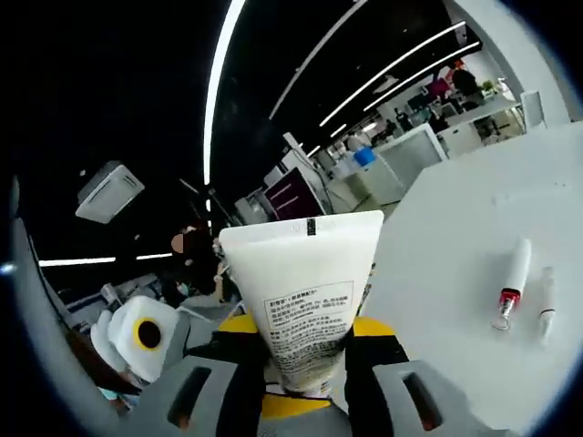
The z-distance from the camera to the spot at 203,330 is 0.14 m.
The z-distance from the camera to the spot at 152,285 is 3.94 m.
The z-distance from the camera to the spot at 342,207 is 3.99 m.
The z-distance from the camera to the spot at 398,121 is 4.66 m.
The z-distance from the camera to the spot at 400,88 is 4.09 m.
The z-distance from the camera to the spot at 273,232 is 0.06 m.
